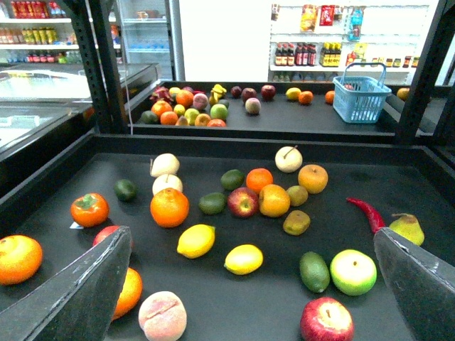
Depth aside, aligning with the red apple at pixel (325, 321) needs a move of 0.145 m right and 0.347 m down.
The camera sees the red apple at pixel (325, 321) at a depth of 0.436 m.
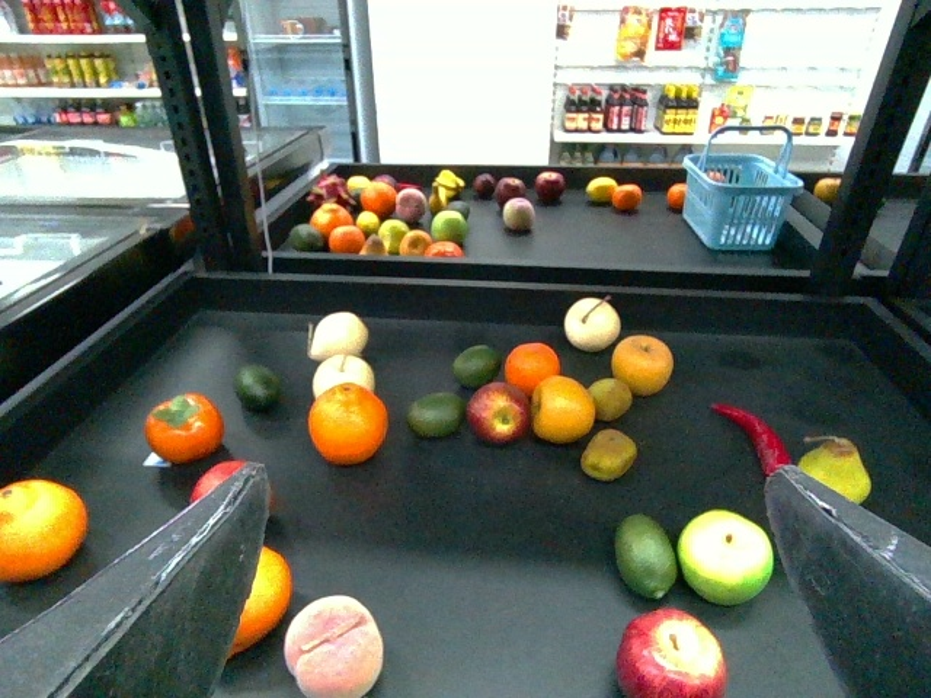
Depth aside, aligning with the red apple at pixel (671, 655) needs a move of 0.148 m right and 0.345 m down.
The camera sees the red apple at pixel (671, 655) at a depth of 0.436 m.
